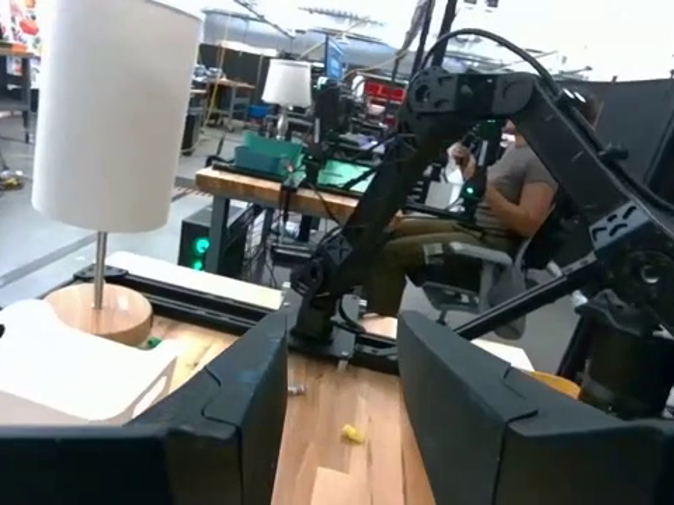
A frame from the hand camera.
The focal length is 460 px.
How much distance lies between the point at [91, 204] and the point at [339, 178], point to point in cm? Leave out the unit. 146.6
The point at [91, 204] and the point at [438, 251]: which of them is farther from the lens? point at [438, 251]
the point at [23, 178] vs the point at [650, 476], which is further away point at [23, 178]
